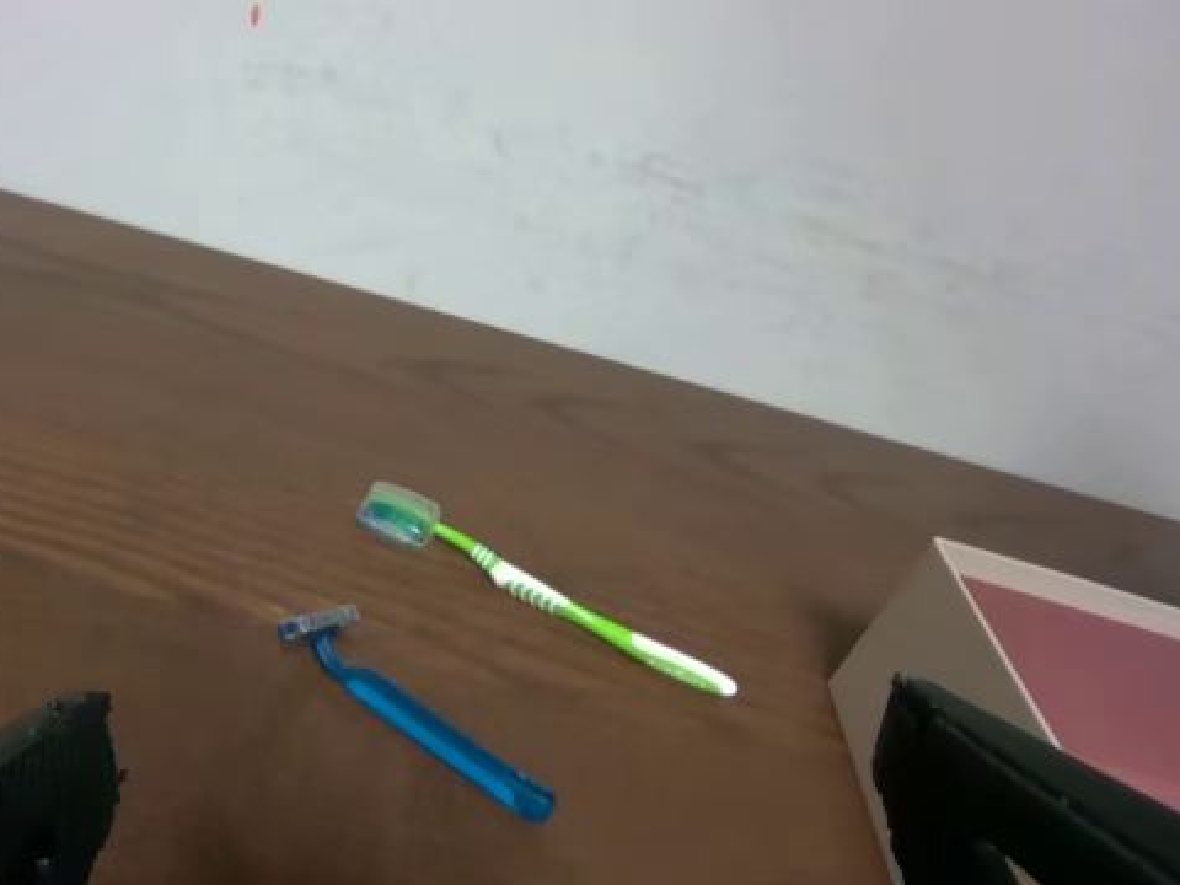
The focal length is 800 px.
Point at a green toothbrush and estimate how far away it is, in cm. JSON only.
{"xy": [401, 515], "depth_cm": 37.5}
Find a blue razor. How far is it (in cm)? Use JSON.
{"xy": [500, 778], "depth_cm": 27.8}
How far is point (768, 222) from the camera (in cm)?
56.0
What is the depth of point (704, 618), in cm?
39.3
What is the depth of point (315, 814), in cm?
25.6
